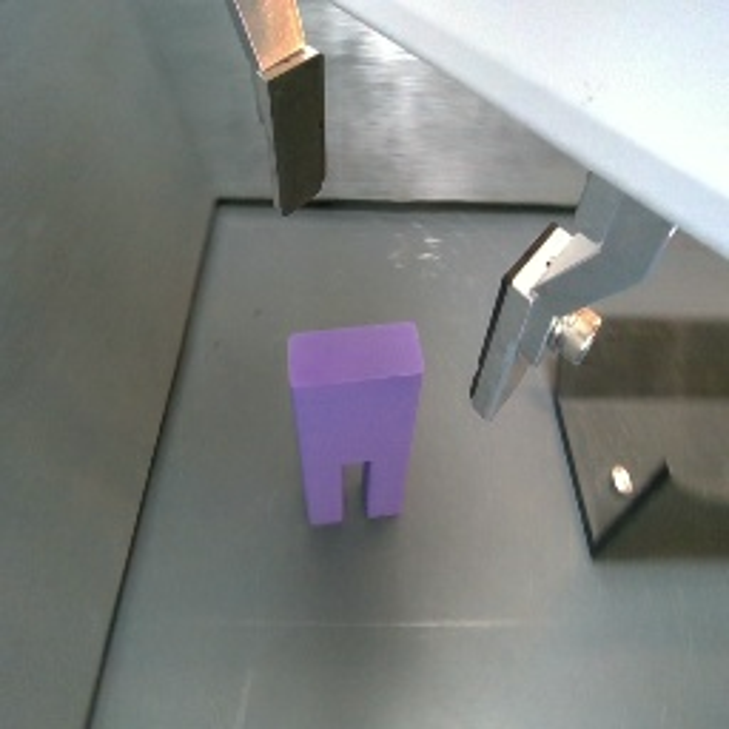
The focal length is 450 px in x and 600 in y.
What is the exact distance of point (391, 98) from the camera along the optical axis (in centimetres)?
36.1

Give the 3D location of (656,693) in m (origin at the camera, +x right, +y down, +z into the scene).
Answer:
(0.145, 0.118, 0.213)

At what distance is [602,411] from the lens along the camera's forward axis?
279 millimetres

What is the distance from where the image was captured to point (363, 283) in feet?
1.108

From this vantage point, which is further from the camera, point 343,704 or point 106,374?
point 106,374

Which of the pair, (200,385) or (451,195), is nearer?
(200,385)

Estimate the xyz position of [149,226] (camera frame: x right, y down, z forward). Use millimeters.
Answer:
(-141, -73, 303)

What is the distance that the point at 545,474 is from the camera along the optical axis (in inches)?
10.48

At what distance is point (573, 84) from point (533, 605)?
21.7cm

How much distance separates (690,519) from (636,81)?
207 millimetres

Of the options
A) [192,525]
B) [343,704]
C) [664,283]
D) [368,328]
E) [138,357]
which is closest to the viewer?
[368,328]

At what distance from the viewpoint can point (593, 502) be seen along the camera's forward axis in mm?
250

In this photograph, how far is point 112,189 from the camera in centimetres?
28.6

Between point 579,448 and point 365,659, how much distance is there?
6.13 inches

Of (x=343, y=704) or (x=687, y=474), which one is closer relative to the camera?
(x=343, y=704)

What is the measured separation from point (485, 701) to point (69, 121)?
1.124 feet

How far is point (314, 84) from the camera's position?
144 millimetres

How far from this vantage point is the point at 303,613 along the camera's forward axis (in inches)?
8.94

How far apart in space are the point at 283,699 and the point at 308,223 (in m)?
0.261

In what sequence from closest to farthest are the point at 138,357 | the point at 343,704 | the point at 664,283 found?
the point at 343,704 < the point at 138,357 < the point at 664,283

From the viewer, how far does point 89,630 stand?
8.19 inches

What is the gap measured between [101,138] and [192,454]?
0.554 feet

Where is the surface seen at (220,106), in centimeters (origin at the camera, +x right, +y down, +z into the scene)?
(-11.1, -16.0, 36.2)
